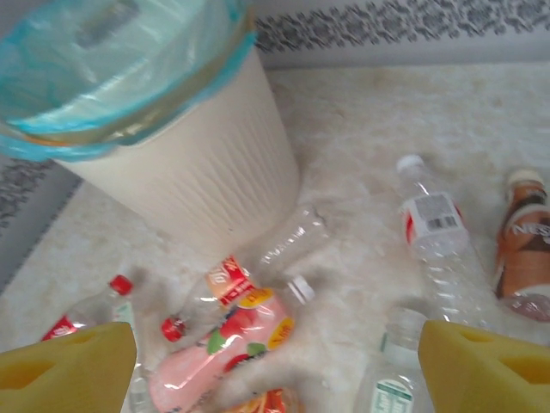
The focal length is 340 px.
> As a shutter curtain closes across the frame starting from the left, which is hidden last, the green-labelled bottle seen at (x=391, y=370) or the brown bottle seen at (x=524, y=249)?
The brown bottle
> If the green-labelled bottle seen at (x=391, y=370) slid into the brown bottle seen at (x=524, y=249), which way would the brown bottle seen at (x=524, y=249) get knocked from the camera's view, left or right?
Right
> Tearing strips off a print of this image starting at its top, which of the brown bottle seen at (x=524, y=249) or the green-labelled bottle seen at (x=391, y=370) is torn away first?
The brown bottle
